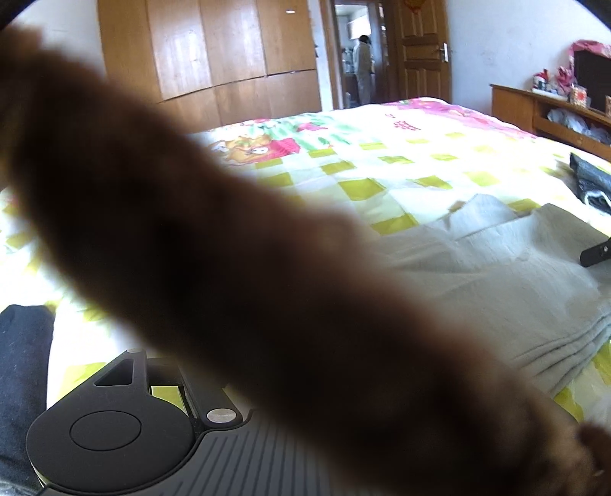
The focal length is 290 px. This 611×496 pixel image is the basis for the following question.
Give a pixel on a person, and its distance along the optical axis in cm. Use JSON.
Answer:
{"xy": [363, 65], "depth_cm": 408.3}

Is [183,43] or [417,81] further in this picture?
[417,81]

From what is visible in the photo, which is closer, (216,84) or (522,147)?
(522,147)

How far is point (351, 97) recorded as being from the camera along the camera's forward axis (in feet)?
15.094

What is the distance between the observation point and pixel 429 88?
2227mm

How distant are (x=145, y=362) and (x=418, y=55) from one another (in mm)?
3155

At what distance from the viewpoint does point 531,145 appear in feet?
1.826

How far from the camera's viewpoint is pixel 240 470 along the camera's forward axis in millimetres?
43

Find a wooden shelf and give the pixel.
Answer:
(550, 115)

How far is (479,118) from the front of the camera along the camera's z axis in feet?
2.675

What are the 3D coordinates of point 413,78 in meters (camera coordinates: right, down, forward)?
(1.119, -1.927, 2.371)

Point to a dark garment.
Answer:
(23, 366)

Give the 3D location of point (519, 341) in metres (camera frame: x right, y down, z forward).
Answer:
(0.148, 0.054, 0.151)

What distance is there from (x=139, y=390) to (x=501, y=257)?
0.290m

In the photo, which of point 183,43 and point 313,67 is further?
point 313,67

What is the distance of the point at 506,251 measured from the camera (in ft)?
0.760

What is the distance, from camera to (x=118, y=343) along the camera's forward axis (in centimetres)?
20.8

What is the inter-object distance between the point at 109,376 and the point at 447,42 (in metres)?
2.931

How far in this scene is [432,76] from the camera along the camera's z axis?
210.3 cm

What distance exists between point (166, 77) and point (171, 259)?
7.707 feet

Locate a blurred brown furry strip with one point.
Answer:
(229,267)
